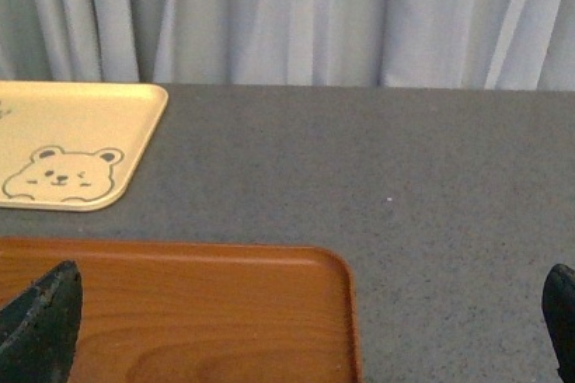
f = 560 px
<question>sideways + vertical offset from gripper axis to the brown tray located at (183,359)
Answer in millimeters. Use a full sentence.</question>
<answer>To center the brown tray located at (183,359) on the tool axis, the gripper moves 63 mm to the left and 229 mm down.</answer>
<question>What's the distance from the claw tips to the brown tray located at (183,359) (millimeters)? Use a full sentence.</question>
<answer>The brown tray located at (183,359) is located 293 mm from the end effector's fingertips.</answer>
